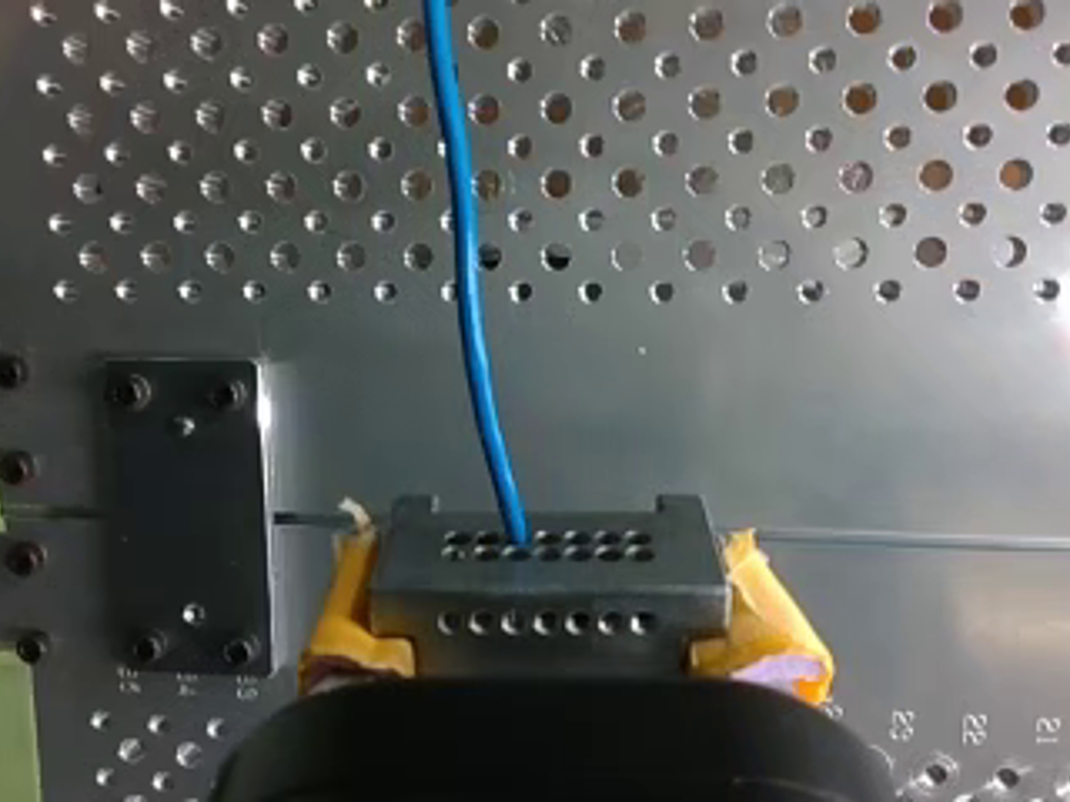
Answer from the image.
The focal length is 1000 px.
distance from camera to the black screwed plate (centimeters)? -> 30.9
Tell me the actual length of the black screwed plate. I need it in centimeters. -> 9.8
